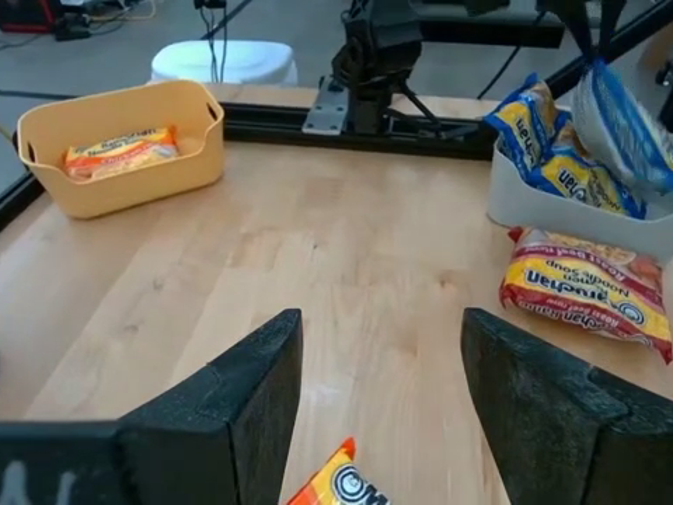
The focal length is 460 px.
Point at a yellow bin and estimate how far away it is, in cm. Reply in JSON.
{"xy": [80, 121], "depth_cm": 52.7}
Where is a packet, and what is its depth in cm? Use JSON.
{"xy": [579, 281], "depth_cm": 37.1}
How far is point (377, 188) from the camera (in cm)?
52.8
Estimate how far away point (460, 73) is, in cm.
264.3
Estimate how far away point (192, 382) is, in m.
0.07
